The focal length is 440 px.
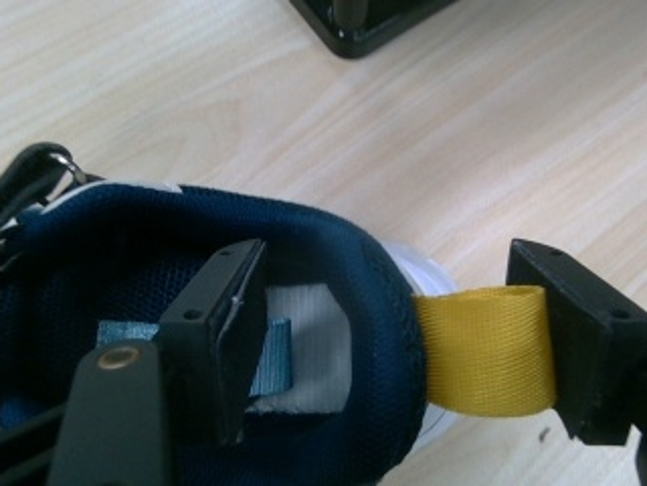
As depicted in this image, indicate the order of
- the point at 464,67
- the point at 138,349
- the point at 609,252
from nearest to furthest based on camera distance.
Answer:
1. the point at 138,349
2. the point at 609,252
3. the point at 464,67

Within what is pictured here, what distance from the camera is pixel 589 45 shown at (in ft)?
0.682

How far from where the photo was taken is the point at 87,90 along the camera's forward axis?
0.672 feet

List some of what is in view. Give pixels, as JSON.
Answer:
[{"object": "navy-and-white sneaker", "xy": [166, 304]}]

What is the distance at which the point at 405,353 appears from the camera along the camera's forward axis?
91mm

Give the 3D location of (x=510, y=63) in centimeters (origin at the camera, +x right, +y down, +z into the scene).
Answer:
(9.0, -8.6, 20.6)

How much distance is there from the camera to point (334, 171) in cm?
19.5

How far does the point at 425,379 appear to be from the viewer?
0.098 meters

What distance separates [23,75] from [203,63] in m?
0.082

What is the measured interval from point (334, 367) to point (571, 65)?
182 millimetres

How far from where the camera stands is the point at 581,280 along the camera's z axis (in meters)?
0.080

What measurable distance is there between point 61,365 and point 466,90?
195 millimetres

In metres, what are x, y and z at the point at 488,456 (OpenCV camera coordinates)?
(0.064, 0.083, 0.166)

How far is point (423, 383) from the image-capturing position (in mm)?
99

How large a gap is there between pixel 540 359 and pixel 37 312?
0.149 meters

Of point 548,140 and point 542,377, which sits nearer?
point 542,377

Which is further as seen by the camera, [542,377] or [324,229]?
[324,229]

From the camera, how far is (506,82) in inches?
8.02
